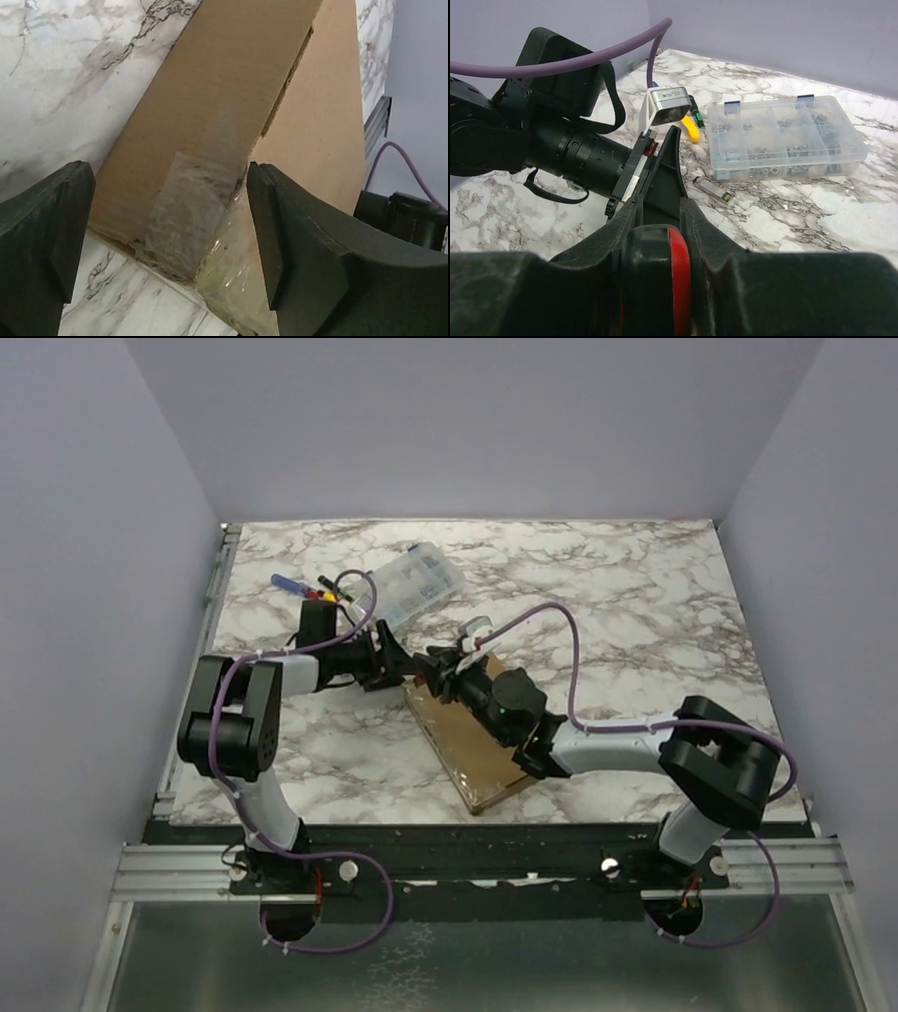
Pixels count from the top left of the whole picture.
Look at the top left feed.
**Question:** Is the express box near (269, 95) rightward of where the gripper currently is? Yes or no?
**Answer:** Yes

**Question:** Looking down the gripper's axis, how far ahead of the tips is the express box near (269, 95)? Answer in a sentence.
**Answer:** Depth-wise, along the approach, the express box near (269, 95) lies in front of the fingers by 3.5cm.

